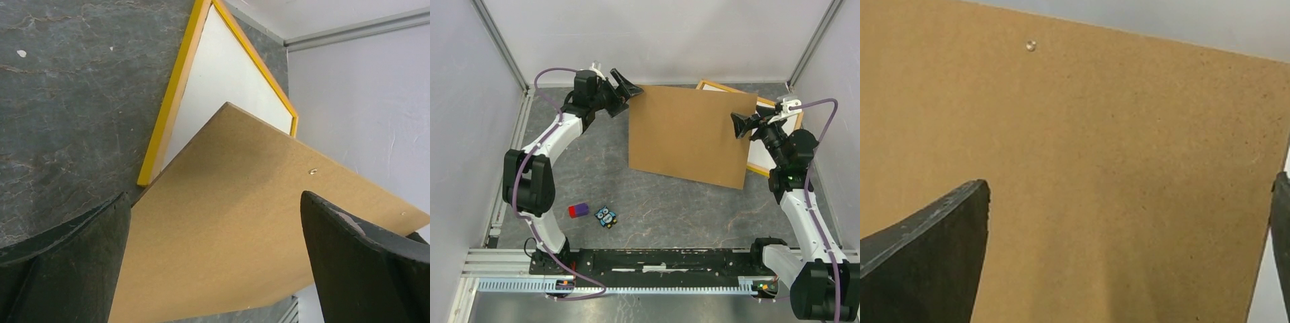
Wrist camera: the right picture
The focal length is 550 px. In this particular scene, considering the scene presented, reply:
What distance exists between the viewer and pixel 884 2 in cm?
31.1

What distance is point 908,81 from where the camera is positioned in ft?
0.97

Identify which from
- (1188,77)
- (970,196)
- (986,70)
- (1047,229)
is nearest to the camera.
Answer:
(970,196)

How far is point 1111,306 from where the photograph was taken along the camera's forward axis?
0.20 metres

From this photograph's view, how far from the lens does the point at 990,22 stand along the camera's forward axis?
0.785ft

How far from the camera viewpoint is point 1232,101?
15.6cm

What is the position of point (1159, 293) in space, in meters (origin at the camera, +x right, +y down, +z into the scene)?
(0.028, 0.043, 0.180)

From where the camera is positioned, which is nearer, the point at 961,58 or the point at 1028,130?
the point at 1028,130

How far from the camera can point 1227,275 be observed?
6.41 inches

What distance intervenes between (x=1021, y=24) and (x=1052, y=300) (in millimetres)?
111

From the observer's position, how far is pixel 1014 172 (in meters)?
0.23

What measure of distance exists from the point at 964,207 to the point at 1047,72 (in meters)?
0.10

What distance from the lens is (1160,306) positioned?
18.1cm

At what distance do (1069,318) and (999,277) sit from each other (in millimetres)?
43

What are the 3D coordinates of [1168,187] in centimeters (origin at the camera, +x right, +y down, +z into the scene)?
(3.1, 0.8, 17.5)

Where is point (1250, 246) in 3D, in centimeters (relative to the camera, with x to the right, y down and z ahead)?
(5.2, 2.5, 15.7)

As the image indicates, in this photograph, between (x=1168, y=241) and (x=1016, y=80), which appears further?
(x=1016, y=80)

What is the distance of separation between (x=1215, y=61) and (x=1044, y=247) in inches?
4.05

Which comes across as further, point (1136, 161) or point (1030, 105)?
point (1030, 105)

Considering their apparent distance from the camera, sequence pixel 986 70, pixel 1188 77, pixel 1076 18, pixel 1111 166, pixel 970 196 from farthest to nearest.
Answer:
pixel 1076 18 > pixel 986 70 > pixel 1111 166 > pixel 1188 77 > pixel 970 196

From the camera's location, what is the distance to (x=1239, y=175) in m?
0.16

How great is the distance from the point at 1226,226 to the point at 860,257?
0.343ft
